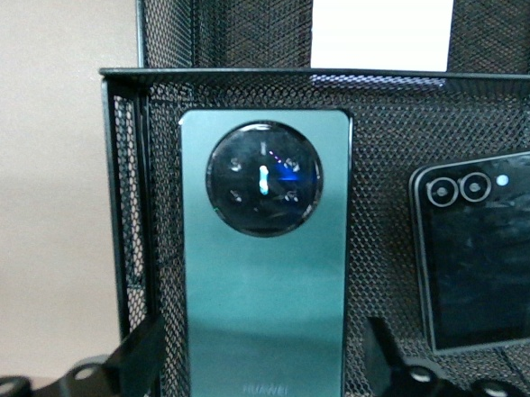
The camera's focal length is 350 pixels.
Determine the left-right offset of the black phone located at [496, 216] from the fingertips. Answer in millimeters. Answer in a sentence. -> The lateral offset of the black phone located at [496, 216] from the gripper fingertips is 95 millimetres to the right.
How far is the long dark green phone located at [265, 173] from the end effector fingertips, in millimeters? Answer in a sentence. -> The long dark green phone located at [265, 173] is located 74 millimetres from the end effector's fingertips.
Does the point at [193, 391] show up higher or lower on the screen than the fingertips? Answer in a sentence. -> The point at [193, 391] is lower in the picture.
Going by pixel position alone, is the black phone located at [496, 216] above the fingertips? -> Yes.
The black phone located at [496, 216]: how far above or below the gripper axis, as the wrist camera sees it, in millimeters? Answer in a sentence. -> The up/down move of the end effector in its own frame that lines it up with the black phone located at [496, 216] is 55 millimetres up.
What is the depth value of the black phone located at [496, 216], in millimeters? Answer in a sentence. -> Along the camera's viewing axis, the black phone located at [496, 216] is 141 millimetres out.
